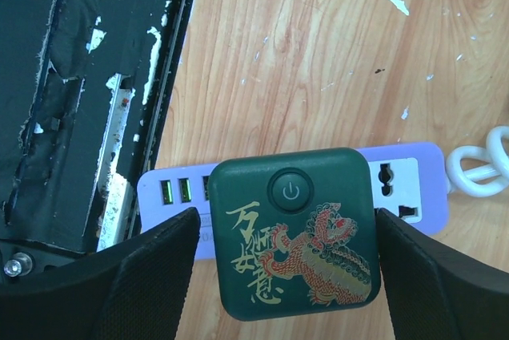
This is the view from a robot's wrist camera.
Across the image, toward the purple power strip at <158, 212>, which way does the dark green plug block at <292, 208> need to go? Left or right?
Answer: left
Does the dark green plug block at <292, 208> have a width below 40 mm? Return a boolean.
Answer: false
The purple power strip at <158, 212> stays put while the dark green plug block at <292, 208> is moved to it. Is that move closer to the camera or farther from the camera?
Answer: farther
